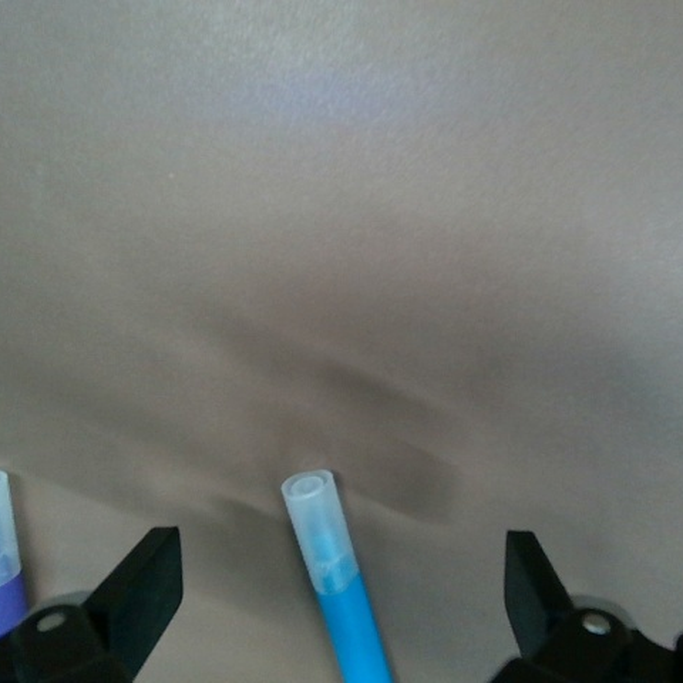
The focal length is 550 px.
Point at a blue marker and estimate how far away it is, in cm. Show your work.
Location: (312, 497)
Endpoints: (314, 587), (359, 573)
Apparent span = sqrt((359 - 314)**2 + (587 - 573)**2) = 47 px
Real span ~ 1.4 cm
Distance = focal length * real span / apparent span = 550 * 1.4 / 47 = 16.4 cm
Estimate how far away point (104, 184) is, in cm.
14.1
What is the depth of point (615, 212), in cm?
14.1
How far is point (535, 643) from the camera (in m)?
0.12
